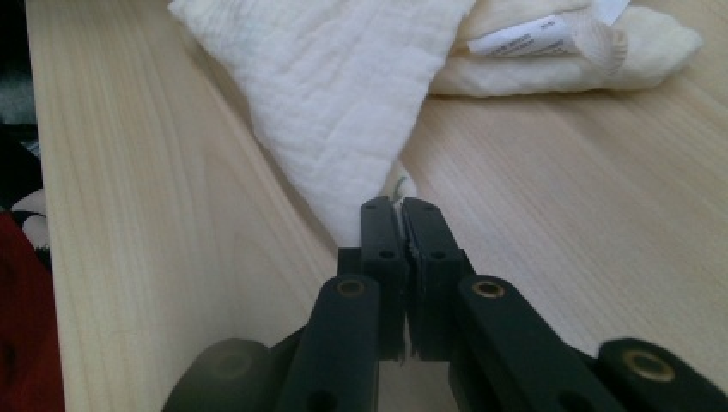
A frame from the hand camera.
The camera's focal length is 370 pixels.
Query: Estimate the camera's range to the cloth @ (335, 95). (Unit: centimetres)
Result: 12.2 centimetres.
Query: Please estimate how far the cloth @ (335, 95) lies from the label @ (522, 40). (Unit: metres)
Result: 0.073 metres.
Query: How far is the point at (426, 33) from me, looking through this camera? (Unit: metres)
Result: 0.133 metres.
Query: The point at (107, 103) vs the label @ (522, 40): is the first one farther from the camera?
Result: Yes.
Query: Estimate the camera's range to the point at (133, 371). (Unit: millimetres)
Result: 118 millimetres.
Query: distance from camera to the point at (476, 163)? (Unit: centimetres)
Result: 12.7 centimetres.
